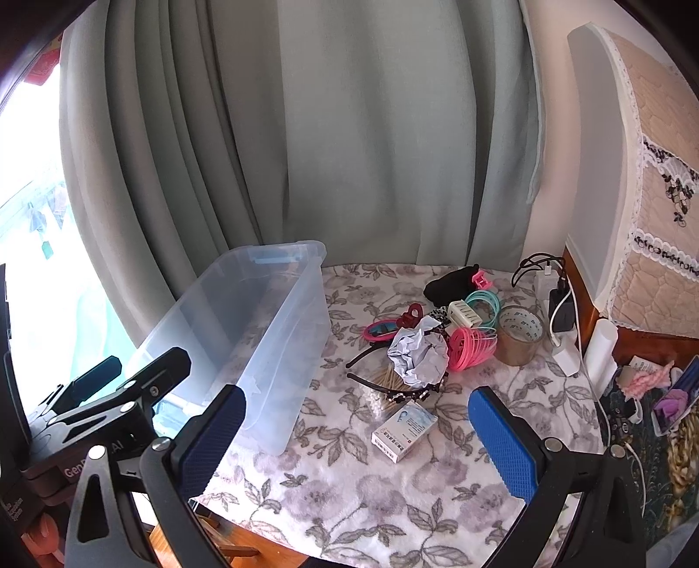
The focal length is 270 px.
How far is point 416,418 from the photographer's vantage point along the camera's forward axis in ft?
1.01

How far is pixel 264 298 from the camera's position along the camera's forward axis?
50.9 centimetres

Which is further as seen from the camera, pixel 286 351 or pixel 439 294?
pixel 439 294

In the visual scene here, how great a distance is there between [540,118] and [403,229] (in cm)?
35.9

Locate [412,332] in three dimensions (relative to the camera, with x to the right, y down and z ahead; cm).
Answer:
(7.6, 3.3, 34.5)

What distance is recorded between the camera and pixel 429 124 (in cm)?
34.7

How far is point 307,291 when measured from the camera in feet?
1.15

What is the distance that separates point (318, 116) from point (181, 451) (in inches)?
19.09

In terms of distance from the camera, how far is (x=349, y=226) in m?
0.55

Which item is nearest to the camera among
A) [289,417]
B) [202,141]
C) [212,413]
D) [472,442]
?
[212,413]

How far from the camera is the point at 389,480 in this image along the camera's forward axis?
0.27 metres

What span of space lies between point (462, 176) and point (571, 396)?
15.82 inches

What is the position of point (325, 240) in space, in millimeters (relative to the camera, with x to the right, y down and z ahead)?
(-65, -150, 588)

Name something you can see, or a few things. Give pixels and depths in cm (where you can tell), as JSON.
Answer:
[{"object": "black headband", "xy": [393, 391], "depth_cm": 33.3}, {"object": "clear plastic bin", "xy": [302, 306]}, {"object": "white bottle", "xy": [603, 350]}, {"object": "tape roll", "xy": [520, 334]}, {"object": "small white box", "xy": [404, 431], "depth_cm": 29.8}, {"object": "black cloth", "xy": [450, 284], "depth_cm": 45.3}]

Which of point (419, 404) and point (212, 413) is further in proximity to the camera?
point (419, 404)

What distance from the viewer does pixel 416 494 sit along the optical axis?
25.4 centimetres

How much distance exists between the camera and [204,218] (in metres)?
0.45

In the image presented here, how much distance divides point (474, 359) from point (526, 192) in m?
0.33
